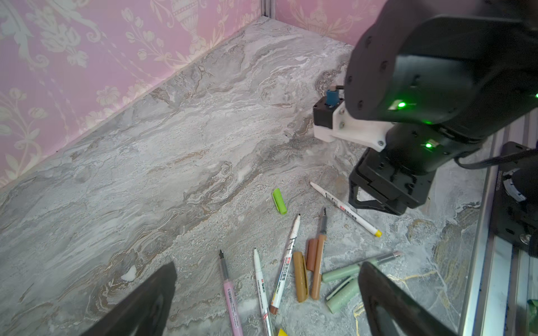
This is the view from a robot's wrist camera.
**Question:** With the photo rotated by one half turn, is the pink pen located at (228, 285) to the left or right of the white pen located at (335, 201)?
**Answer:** right

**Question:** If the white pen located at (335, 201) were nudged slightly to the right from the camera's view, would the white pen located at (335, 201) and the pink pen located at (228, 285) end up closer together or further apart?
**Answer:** further apart

